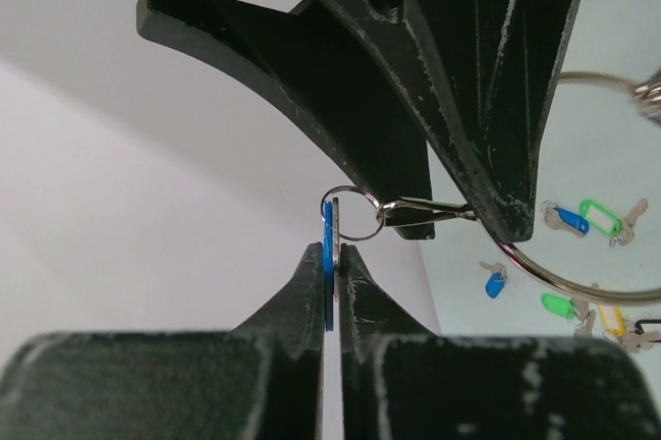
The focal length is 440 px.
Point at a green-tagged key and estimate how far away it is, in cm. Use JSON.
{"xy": [557, 305], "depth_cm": 51.7}
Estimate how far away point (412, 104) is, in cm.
11.1
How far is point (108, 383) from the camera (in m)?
0.032
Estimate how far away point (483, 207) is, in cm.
12.3
